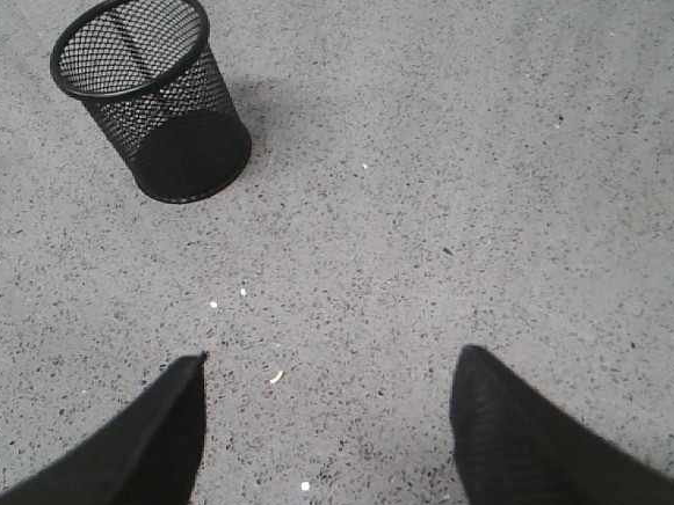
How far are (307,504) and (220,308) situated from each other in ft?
0.372

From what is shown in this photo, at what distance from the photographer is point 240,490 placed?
267 millimetres

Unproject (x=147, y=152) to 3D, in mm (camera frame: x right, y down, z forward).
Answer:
(-110, -58, 328)

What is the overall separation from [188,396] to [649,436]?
23.1 centimetres

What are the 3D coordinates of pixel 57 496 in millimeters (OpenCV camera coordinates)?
(-33, 29, 68)

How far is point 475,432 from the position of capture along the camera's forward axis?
4.00 inches

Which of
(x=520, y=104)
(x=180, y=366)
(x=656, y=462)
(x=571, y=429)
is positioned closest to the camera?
(x=571, y=429)

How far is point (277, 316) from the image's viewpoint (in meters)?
0.311

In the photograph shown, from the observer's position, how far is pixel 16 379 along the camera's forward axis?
31.3 centimetres

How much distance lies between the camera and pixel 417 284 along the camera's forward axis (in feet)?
1.015

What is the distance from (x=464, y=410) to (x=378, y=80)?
32.8 centimetres

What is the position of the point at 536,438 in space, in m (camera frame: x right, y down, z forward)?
(0.027, 0.025, 0.079)

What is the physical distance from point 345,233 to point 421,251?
4.6cm

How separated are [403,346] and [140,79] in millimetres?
240

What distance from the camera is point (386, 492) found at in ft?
0.844

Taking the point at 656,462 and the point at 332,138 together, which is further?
the point at 332,138

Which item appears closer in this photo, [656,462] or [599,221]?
[656,462]

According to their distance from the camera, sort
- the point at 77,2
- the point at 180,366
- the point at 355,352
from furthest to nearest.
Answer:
the point at 77,2 → the point at 355,352 → the point at 180,366

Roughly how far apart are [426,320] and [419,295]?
0.048ft

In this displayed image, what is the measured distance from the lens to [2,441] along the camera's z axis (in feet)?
0.968

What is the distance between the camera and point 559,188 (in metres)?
0.328

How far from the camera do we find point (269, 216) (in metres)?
0.349

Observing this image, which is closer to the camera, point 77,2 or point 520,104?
point 520,104
